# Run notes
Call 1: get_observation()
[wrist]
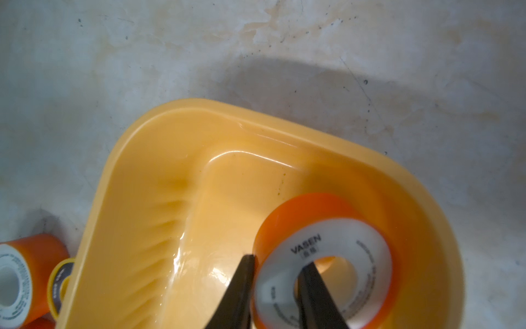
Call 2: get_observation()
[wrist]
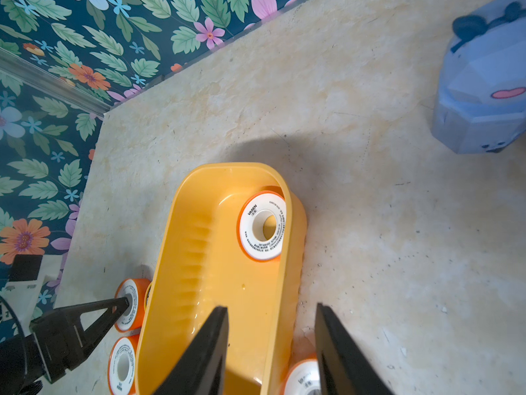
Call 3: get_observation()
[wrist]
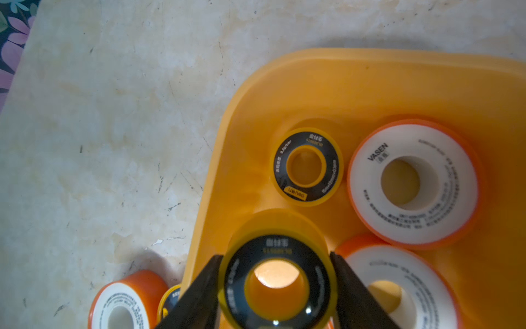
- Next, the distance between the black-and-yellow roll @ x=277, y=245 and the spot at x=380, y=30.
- 17.3 cm
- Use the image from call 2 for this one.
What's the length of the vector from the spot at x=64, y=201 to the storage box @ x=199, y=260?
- 57.2 cm
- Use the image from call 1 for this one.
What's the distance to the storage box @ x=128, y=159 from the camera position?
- 10.3 cm
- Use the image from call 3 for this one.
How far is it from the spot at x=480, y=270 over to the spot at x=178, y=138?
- 24.4 cm
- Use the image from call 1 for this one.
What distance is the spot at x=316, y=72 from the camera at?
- 14.2 cm
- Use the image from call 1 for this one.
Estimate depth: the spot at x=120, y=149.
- 9.8 cm
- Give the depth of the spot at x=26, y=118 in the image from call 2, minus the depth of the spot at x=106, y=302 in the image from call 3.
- 38.9 cm
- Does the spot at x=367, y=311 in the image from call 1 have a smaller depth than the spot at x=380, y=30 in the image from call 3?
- yes
